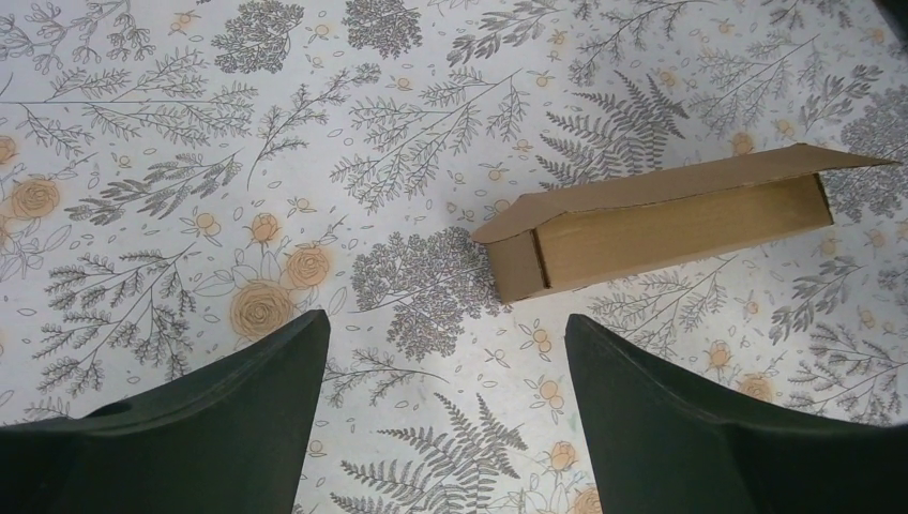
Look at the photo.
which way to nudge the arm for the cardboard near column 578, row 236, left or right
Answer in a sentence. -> The answer is right.
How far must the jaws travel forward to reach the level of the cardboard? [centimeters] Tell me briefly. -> Around 8.1 centimeters forward.
